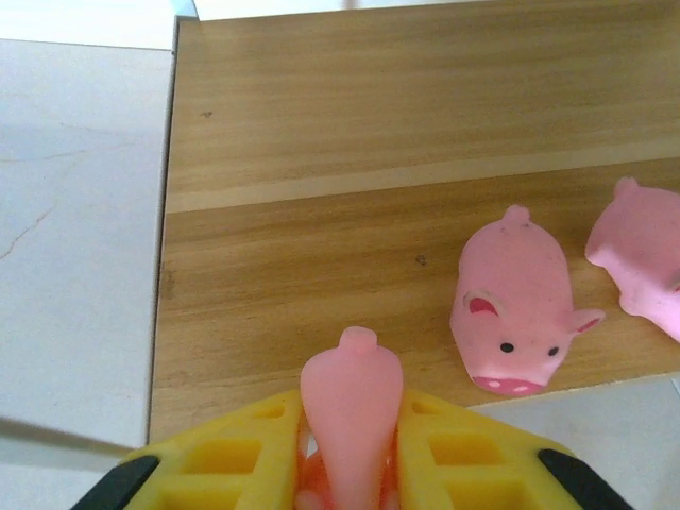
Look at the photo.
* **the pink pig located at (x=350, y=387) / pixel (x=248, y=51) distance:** 7 inches
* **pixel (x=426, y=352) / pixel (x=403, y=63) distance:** 5 inches
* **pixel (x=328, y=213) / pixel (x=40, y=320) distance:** 10 inches
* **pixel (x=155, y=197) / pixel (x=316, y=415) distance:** 12 inches
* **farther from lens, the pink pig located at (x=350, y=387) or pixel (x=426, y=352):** pixel (x=426, y=352)
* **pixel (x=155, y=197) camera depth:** 14 inches
